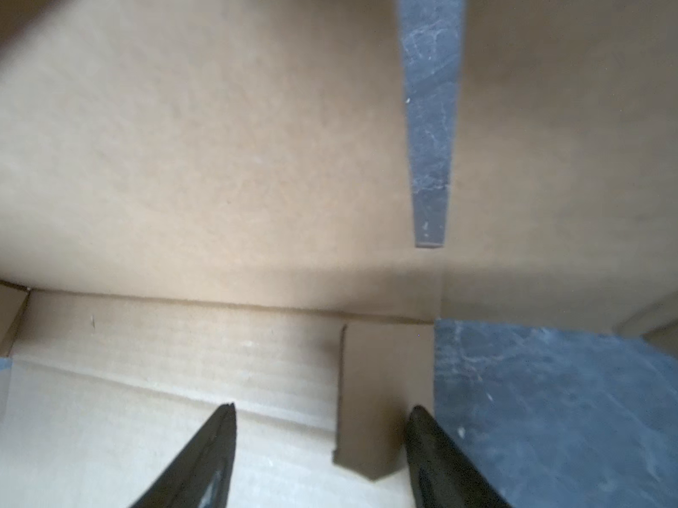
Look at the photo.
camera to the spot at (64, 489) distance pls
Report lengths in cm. 16.2
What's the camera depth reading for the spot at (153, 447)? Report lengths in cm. 14.7
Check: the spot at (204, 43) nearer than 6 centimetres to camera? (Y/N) Y
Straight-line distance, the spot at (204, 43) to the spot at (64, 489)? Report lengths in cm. 25.2
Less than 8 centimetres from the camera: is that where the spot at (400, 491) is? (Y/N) N
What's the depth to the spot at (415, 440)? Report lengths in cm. 8.2
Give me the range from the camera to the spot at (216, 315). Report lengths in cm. 14.6
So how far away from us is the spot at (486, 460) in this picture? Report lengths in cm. 10.6
